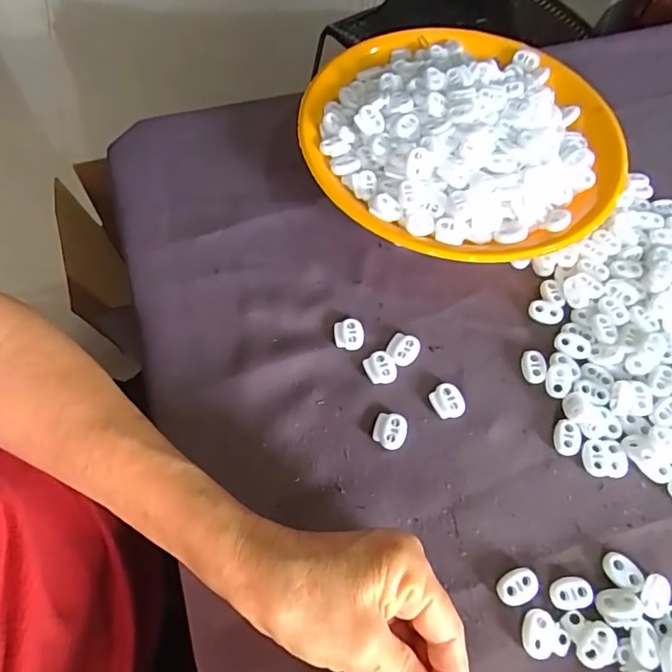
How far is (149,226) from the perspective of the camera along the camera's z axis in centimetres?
38.1

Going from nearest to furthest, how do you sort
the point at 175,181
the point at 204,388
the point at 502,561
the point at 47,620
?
the point at 47,620, the point at 502,561, the point at 204,388, the point at 175,181

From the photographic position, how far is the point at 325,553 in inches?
8.74

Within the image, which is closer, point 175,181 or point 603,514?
point 603,514

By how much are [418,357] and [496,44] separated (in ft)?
0.98

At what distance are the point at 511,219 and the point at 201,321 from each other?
22.4 centimetres

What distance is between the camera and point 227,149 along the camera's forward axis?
419mm

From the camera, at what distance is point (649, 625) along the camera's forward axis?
265mm

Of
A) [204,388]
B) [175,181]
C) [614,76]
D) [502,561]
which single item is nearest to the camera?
[502,561]

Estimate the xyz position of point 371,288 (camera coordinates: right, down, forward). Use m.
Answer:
(0.025, -0.034, 0.361)

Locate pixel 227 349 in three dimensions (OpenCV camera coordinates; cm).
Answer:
(-7.1, 0.9, 33.4)

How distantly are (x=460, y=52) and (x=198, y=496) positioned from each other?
1.351 feet

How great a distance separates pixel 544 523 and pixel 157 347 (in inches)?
10.13

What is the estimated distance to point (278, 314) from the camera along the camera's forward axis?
34.7 centimetres

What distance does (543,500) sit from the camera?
0.983 ft

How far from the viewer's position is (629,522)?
295 mm

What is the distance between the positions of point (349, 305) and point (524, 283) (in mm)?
130

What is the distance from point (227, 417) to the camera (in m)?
0.31

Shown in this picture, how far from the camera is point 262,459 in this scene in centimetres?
30.1

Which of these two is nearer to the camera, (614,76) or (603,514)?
(603,514)

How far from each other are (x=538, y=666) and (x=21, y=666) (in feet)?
0.82

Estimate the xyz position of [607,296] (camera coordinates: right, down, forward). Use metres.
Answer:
(0.189, -0.027, 0.354)
